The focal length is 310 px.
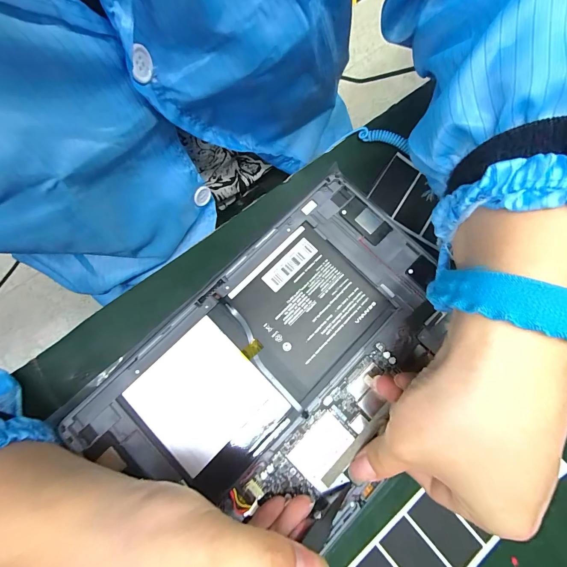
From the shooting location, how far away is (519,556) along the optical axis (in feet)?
0.690

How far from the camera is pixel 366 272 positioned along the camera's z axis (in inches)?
8.87

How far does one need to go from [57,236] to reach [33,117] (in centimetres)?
8.1

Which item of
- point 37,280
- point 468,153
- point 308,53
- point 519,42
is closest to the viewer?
point 519,42

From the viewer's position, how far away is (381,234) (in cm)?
23.0

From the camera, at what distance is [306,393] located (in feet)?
0.674

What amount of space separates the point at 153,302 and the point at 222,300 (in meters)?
0.063

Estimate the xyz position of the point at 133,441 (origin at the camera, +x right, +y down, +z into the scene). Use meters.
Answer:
(-0.095, 0.100, 0.197)

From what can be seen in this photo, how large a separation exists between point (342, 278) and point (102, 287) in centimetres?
25.9

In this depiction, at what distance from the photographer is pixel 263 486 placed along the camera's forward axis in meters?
0.194

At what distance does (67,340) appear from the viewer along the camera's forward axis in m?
0.237

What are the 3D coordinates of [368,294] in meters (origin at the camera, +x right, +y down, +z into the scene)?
(0.060, 0.008, 0.219)

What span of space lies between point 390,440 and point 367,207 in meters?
0.155

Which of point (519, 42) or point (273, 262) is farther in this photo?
point (273, 262)

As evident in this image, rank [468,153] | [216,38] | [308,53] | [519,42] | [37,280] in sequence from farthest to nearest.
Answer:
1. [37,280]
2. [308,53]
3. [216,38]
4. [468,153]
5. [519,42]

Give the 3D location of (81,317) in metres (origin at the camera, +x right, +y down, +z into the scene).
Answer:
(-0.635, 0.106, 0.980)

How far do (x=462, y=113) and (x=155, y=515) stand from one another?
23.2 centimetres

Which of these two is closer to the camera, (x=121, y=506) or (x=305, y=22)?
(x=121, y=506)

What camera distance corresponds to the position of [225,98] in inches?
9.14

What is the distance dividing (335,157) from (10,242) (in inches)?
9.96

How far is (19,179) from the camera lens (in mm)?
183

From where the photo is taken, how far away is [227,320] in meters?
0.214

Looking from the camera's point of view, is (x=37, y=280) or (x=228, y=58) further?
(x=37, y=280)
